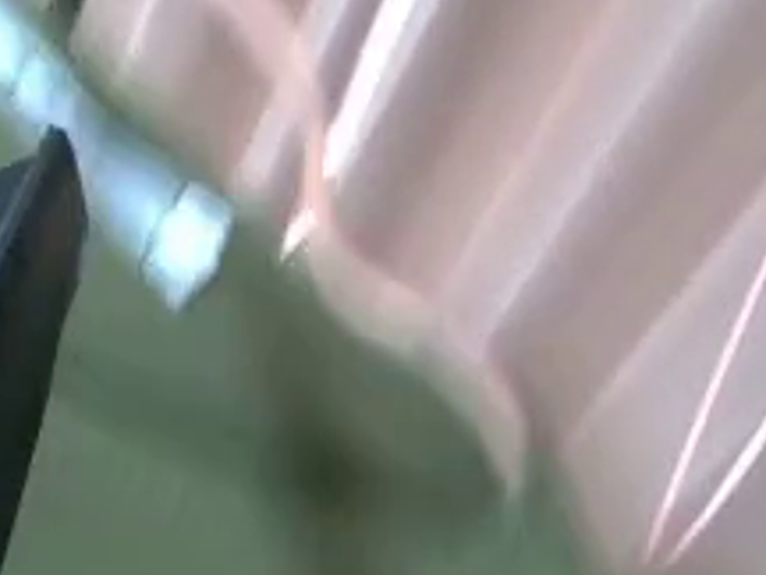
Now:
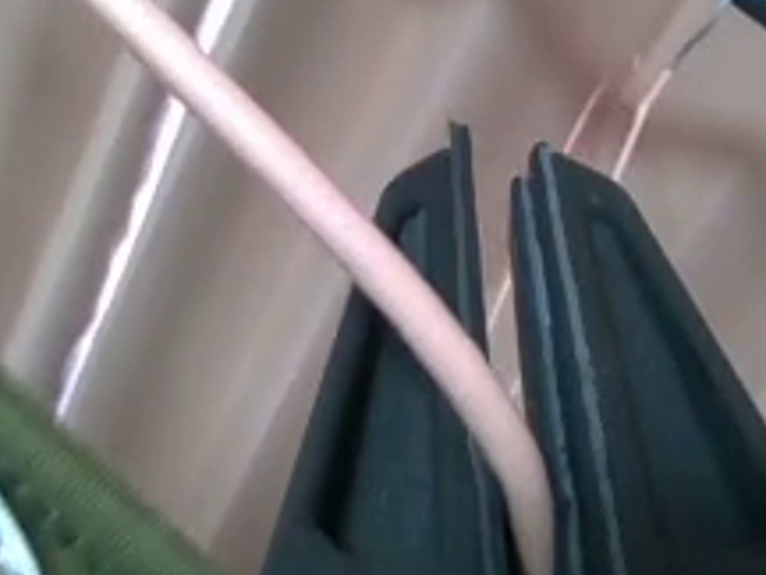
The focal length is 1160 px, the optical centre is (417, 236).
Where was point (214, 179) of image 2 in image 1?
[421, 111]
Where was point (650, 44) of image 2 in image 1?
out of view
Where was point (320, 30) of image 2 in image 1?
out of view
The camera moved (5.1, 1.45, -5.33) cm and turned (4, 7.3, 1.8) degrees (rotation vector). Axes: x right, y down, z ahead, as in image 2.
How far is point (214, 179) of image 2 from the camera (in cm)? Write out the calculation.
In image 1: (421, 111)
Lens distortion: small
With the camera's turn undone = (421, 111) rotated by (-4, -7.3, -1.8) degrees = (270, 194)
Disparity in x = 270 - 214 = 56 px
Pixels from centre = 270 - 417 = -147 px
Depth = (focal length × move right - pixels from centre × move ahead) / disparity = (1160 × 5.1 - (-147) × (-5.33)) / 56 = (5916 - 783.51) / 56 = 5132.49 / 56 = 91.7 cm
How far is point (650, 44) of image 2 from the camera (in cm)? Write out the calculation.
In image 1: out of view, so can't triangulate
Depth ≈ 69.2 cm
